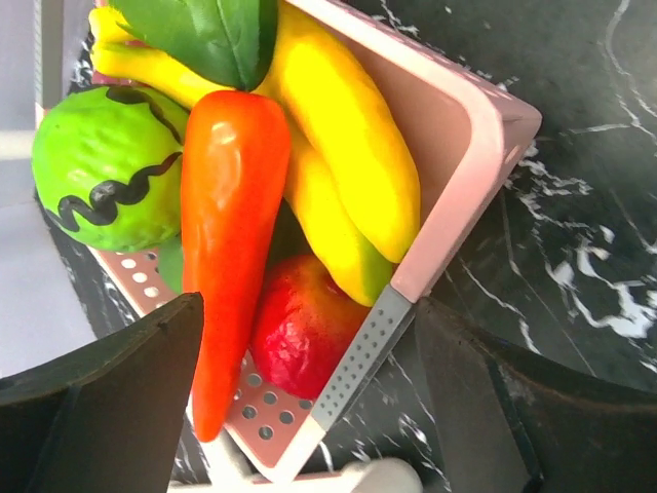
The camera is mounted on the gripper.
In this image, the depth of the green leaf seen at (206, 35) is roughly 16 cm.
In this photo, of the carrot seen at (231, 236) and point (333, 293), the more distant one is point (333, 293).
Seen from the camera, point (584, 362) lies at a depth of 19 cm.
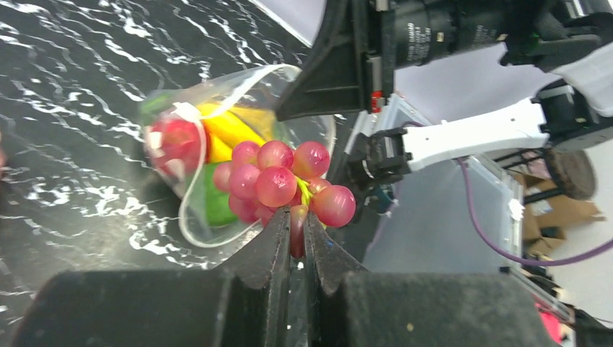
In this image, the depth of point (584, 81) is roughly 32 cm.
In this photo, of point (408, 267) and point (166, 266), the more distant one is point (408, 267).
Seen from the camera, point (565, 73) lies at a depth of 32 cm.
